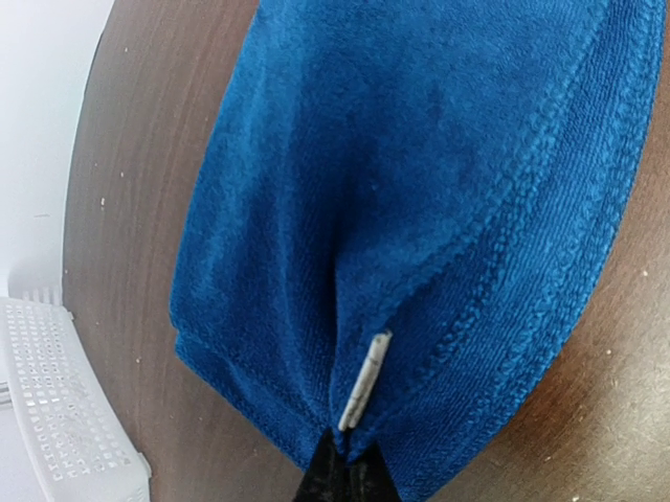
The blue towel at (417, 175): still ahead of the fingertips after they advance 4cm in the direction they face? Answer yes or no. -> No
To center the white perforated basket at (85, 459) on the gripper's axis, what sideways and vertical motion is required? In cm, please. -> Left by 22.7cm and down by 16.0cm
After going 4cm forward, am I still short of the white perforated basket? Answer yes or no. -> Yes
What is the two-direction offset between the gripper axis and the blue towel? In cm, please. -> Right by 1.8cm and up by 7.0cm
